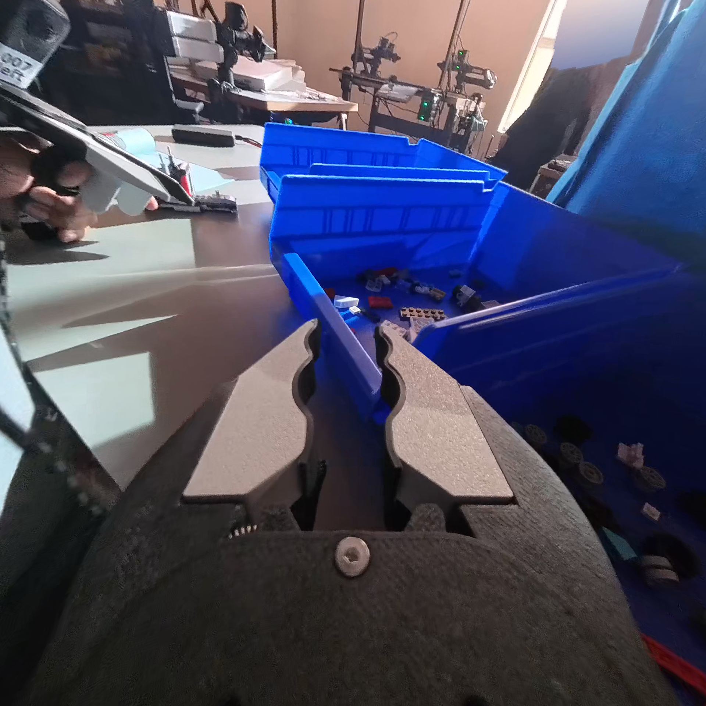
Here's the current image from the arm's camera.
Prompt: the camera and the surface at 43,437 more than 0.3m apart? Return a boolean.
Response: false

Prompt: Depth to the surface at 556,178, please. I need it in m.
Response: 1.578

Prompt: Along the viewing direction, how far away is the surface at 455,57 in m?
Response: 2.507

